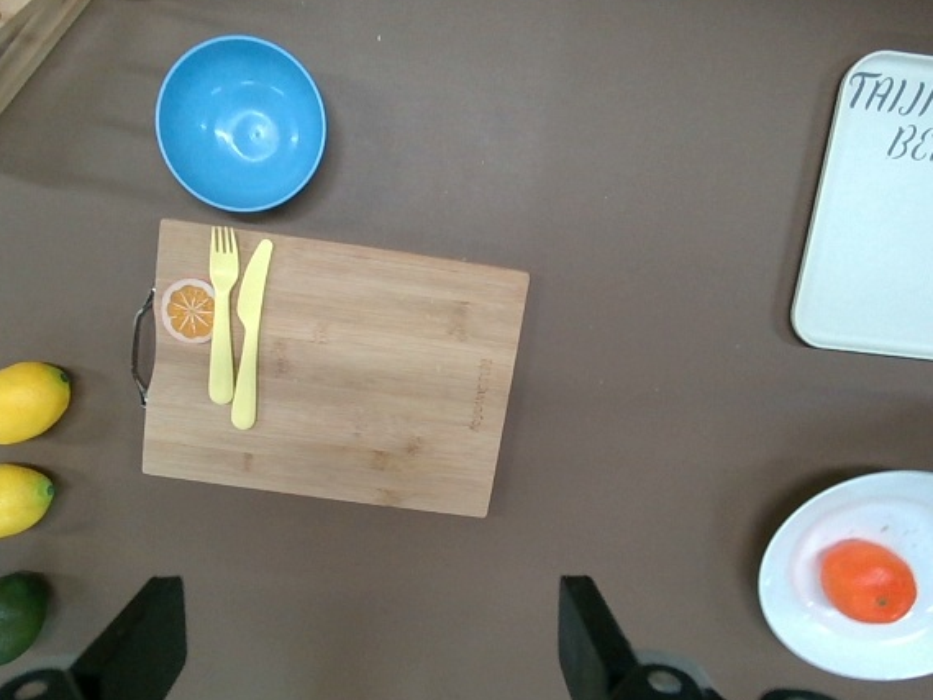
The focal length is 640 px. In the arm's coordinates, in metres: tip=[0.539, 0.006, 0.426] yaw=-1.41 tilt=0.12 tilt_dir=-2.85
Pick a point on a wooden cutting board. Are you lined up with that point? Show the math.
Wooden cutting board: at (387, 350)
Spot straight below the gripper: (393, 321)
Gap right in the image ≈ -0.006 m
Gap up in the image ≈ -0.025 m
Image right, in the arm's axes = (cos(yaw), sin(yaw)) = (cos(-1.41), sin(-1.41)) = (0.160, -0.987)
Image up, in the arm's axes = (-sin(yaw), cos(yaw)) = (0.987, 0.160)
Move = gap right · image right + gap up · image up = -0.006 · (0.160, -0.987) + (-0.025) · (0.987, 0.160) = (-0.026, 0.002) m
New position = tip + move = (0.539, 0.006) + (-0.026, 0.002) = (0.513, 0.008) m
Distance to move = √((-0.026)² + 0.002²) = 0.026 m
Lined up (within 0.02 m)? 0.026 ≥ 0.02, so no
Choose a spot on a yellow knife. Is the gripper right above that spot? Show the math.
Yellow knife: at (250, 302)
Spot straight below the gripper: (393, 321)
Gap right in the image ≈ -0.127 m
Gap up in the image ≈ 0.021 m
Image right, in the arm's axes = (cos(yaw), sin(yaw)) = (cos(-1.41), sin(-1.41)) = (0.160, -0.987)
Image up, in the arm's axes = (-sin(yaw), cos(yaw)) = (0.987, 0.160)
Move = gap right · image right + gap up · image up = -0.127 · (0.160, -0.987) + 0.021 · (0.987, 0.160) = (0.000, 0.129) m
New position = tip + move = (0.539, 0.006) + (0.000, 0.129) = (0.539, 0.135) m
Distance to move = √(0.000² + 0.129²) = 0.129 m
Lined up (within 0.02 m)? 0.129 ≥ 0.02, so no
